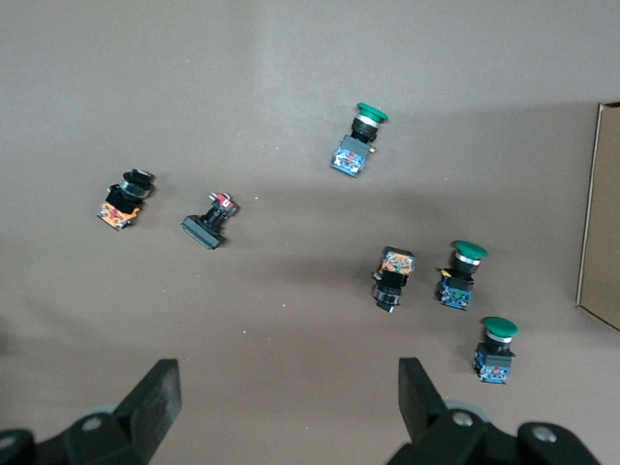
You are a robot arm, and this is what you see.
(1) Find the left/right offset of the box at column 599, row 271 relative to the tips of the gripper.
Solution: right 34.1 centimeters
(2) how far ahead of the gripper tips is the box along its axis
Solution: 25.8 centimeters
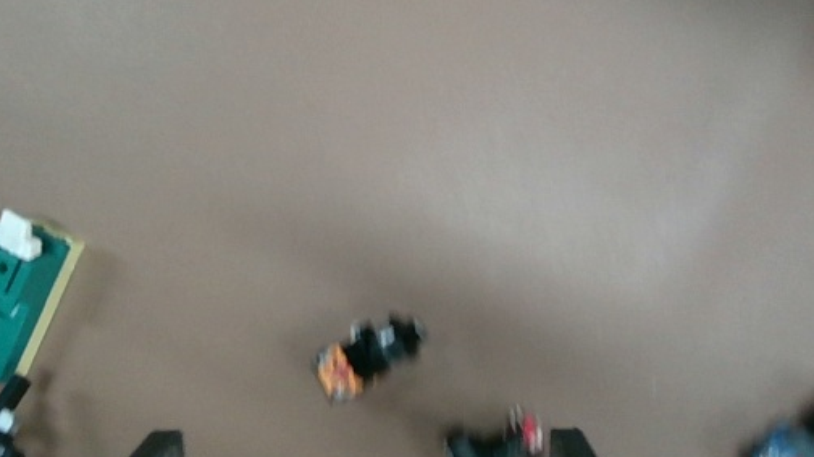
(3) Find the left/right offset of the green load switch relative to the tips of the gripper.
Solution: left 26.3 centimeters
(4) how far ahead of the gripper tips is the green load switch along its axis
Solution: 29.2 centimeters
